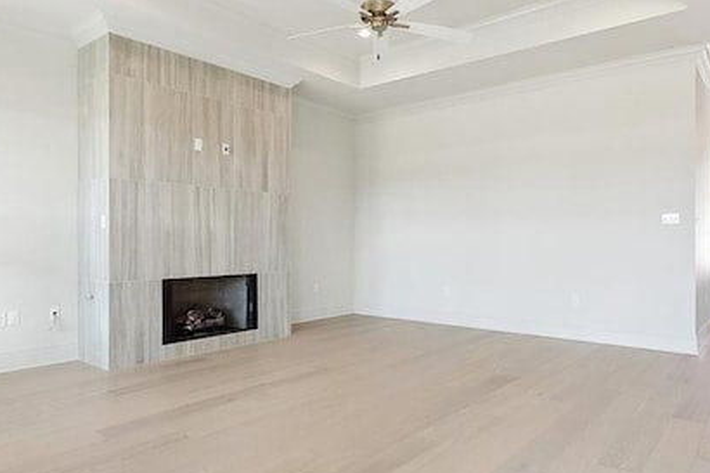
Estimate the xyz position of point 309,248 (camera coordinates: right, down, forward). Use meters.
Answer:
(-0.59, 0.17, 6.84)

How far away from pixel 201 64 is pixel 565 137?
3877 millimetres

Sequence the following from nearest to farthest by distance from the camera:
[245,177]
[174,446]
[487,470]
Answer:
[487,470] < [174,446] < [245,177]

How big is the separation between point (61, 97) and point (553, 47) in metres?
4.55

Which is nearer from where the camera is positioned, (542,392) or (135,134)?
(542,392)

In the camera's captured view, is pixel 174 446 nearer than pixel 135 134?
Yes

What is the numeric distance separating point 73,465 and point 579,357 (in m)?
3.88

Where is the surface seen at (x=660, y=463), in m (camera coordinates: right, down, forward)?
(1.48, 1.10, 2.29)

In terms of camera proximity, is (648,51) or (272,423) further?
(648,51)

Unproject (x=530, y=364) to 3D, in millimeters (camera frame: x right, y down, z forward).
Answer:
(1531, 1108, 4206)

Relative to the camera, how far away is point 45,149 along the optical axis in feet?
15.3

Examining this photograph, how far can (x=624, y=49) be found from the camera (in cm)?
461

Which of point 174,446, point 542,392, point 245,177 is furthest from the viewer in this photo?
point 245,177

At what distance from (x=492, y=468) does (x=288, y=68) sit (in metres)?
4.51

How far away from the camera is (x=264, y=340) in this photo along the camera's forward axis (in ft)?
18.3

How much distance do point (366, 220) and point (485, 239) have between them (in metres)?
1.98

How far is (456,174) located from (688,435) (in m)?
4.21

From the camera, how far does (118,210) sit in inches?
177

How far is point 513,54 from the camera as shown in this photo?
4853 mm

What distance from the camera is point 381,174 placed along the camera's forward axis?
23.5 feet

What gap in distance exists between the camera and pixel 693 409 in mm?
3010

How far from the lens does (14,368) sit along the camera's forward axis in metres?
4.41

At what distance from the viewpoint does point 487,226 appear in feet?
19.7
